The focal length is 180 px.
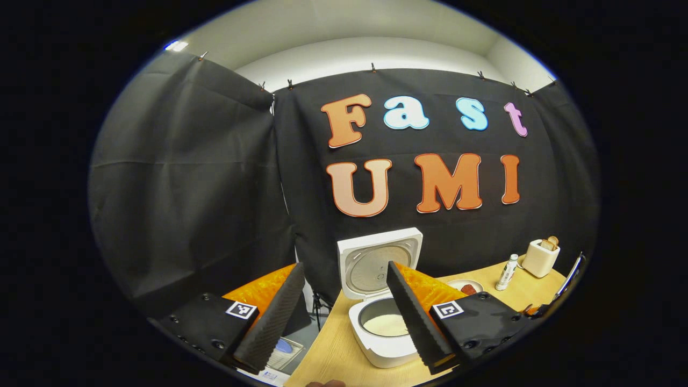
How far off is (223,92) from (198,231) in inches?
28.63

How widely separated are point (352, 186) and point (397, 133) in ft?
1.21

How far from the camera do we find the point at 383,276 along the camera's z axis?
387 millimetres

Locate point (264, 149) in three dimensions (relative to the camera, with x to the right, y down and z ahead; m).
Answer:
(-0.418, -0.269, 0.817)

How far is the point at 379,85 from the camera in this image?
0.74m

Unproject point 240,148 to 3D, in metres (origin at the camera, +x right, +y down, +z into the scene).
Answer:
(-0.472, -0.238, 0.661)

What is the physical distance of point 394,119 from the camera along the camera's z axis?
2.422ft

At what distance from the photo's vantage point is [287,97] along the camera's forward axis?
2.922 feet

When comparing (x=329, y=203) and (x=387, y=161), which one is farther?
(x=329, y=203)

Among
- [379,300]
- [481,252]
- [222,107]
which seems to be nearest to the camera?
[379,300]

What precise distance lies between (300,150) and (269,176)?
23.2 centimetres

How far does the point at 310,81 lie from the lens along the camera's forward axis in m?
0.84

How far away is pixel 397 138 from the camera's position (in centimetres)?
74.6

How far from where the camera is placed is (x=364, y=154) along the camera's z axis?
795 mm

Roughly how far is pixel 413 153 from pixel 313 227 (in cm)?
67.3

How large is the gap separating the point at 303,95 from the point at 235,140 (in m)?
0.52

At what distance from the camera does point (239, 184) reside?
0.64m

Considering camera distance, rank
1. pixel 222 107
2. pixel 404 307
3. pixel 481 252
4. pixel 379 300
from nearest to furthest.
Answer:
pixel 404 307
pixel 379 300
pixel 222 107
pixel 481 252

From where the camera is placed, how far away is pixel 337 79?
79.3 centimetres

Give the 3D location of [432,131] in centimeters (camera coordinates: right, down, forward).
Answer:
(43.1, -34.1, 69.6)

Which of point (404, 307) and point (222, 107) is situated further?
point (222, 107)

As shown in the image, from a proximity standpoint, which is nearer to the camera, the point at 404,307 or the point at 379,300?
the point at 404,307

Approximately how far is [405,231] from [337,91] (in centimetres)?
88.6
